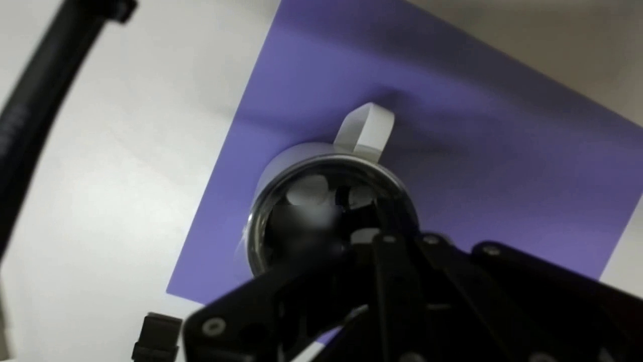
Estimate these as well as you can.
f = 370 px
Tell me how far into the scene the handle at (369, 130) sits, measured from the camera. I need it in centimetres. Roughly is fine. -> 19 centimetres
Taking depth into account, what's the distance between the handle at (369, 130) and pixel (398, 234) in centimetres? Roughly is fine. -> 7 centimetres
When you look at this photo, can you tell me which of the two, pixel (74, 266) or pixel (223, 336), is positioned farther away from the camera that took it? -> Pixel (74, 266)
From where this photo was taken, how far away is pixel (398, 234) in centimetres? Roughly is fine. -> 13 centimetres
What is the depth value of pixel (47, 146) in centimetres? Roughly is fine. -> 24 centimetres
